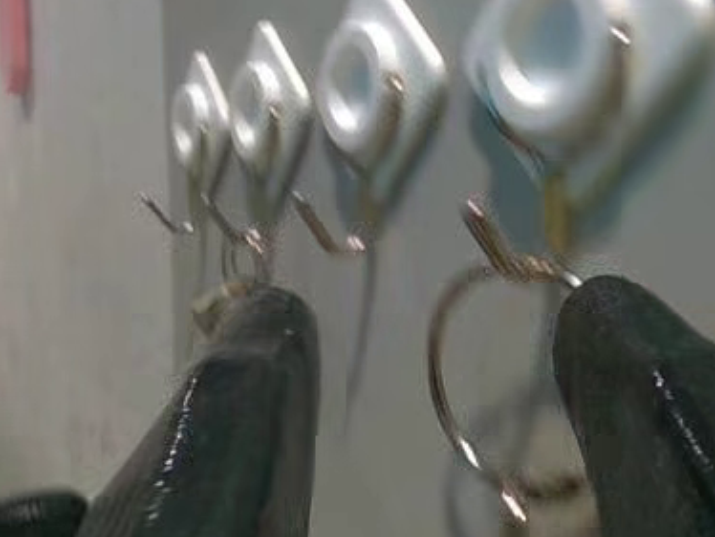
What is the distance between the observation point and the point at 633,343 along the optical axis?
8.1 cm

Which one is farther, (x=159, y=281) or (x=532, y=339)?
(x=159, y=281)

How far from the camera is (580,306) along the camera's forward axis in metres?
0.106

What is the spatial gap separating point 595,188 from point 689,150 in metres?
0.017

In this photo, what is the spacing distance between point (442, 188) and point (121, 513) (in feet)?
0.381

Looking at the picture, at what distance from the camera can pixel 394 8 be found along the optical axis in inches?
6.94

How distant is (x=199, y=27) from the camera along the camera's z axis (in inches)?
11.78

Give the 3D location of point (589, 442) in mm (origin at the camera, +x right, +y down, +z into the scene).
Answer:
(29, 22, 97)

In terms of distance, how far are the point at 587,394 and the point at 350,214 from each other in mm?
110

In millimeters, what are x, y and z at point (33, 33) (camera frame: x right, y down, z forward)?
(-278, -201, 673)

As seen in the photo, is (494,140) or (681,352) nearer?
(681,352)

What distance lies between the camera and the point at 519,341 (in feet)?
0.462

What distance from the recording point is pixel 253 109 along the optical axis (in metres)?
0.241

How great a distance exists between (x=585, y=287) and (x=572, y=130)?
3.0 cm

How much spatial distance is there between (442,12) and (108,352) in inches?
13.98

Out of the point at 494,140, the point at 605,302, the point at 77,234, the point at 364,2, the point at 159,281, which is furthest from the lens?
the point at 77,234

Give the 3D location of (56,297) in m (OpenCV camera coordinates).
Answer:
(-0.233, 0.022, 0.608)

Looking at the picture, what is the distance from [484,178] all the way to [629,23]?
0.043 meters

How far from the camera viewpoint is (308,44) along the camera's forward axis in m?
0.220

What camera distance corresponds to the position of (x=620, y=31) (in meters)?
0.118

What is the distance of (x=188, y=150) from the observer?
291 millimetres

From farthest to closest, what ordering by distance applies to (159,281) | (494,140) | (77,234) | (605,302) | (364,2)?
(77,234) → (159,281) → (364,2) → (494,140) → (605,302)
